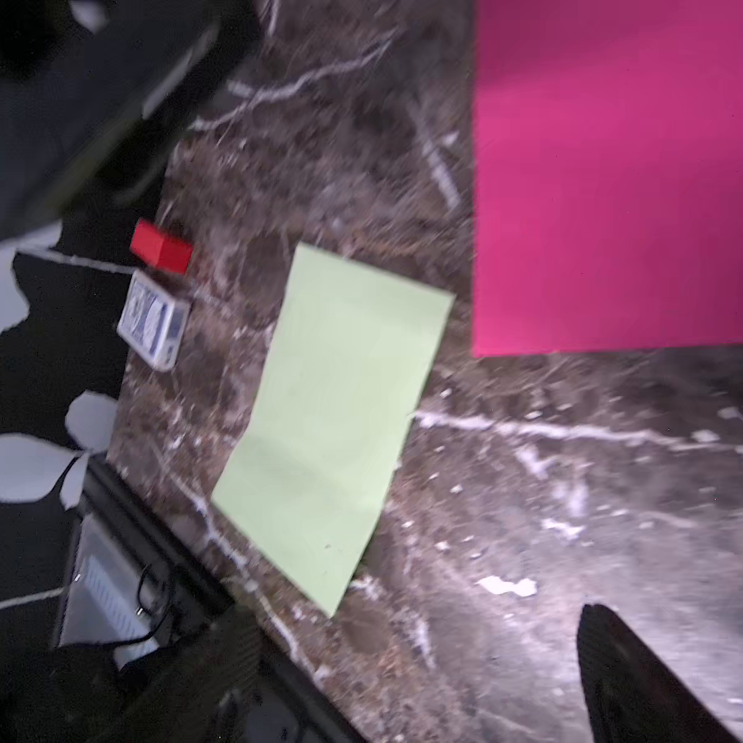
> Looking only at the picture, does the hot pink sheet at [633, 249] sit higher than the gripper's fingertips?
Yes
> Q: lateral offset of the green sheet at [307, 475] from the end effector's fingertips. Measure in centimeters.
8.1 cm left
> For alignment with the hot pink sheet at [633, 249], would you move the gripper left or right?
Right
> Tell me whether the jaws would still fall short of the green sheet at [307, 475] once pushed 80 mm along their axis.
Yes
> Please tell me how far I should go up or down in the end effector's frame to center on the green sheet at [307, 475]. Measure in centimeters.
10.7 cm down
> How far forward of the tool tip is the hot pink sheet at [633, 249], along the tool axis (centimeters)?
14.6 cm
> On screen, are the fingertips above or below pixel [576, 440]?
Below
